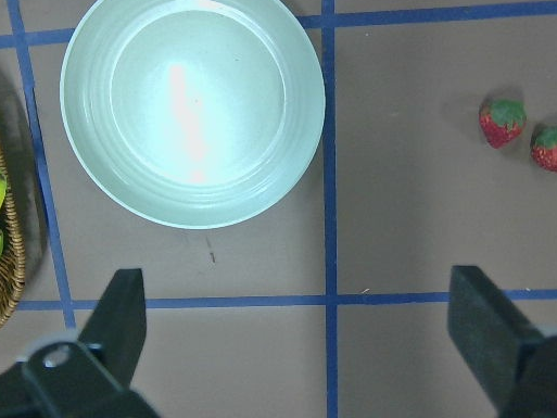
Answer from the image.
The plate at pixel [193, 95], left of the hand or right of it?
Left
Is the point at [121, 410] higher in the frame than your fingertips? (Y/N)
N
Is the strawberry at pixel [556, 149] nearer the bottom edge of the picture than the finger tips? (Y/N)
N
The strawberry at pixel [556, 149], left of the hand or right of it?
Right
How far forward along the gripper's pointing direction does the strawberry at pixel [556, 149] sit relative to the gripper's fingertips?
Approx. 21.8 centimeters
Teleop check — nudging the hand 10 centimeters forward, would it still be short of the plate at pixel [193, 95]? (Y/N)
Y
